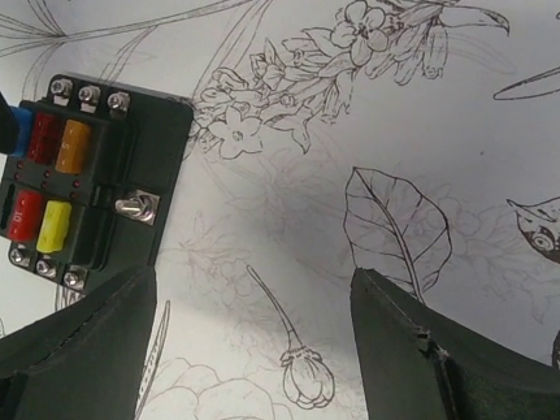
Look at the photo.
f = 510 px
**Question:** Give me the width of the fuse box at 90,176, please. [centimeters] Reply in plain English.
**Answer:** The span of the fuse box at 90,176 from edge to edge is 7.0 cm.

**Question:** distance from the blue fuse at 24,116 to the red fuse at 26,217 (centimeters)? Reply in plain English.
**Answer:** A string stretched from the blue fuse at 24,116 to the red fuse at 26,217 would measure 3.9 cm.

